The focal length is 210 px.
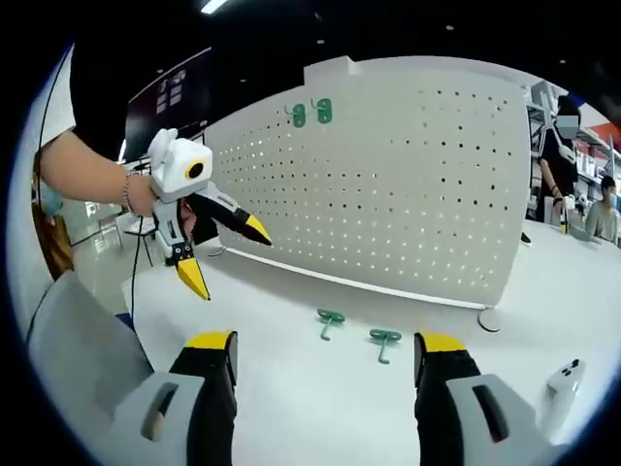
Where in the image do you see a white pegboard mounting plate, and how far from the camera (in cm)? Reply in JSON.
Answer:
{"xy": [408, 184], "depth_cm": 27.1}

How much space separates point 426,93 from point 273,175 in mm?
314

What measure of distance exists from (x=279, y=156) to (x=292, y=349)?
33.2 cm

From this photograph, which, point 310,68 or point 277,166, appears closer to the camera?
point 277,166

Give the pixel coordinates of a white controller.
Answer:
(561, 383)

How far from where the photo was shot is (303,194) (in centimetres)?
37.0

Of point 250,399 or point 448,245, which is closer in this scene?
point 250,399

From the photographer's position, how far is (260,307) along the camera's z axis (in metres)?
0.336

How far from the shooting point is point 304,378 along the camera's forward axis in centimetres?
20.4

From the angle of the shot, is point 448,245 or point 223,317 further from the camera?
point 223,317

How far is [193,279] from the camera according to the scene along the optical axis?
0.178 metres

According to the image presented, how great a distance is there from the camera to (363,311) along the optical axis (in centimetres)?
31.4

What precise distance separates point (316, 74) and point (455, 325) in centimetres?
327.3

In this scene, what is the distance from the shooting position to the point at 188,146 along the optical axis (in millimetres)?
183

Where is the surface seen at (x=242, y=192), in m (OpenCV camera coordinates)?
(-0.190, -0.109, 0.455)

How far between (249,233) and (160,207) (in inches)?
5.19

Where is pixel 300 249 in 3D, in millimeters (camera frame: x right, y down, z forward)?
(-44, 22, 421)

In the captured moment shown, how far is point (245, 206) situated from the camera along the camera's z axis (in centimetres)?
46.4

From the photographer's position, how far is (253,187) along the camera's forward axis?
0.430m
